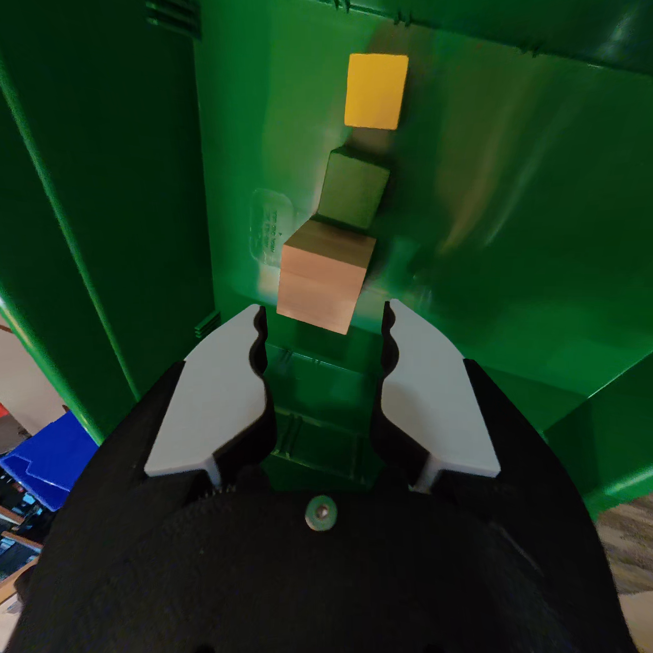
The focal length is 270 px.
<question>Does the camera see the green bin at (x=494, y=176) from a shorter distance than the point at (x=373, y=97)?</question>
<answer>no</answer>
<question>Tell me the distance from the camera to the point at (x=101, y=301). In cm, please. Round it.</question>
<answer>The point at (x=101, y=301) is at a depth of 12 centimetres.</answer>
<question>Guess how far the point at (x=325, y=432) is from the lens. In cm, please. Round it.</question>
<answer>From the viewpoint of this photo, the point at (x=325, y=432) is 18 centimetres away.</answer>
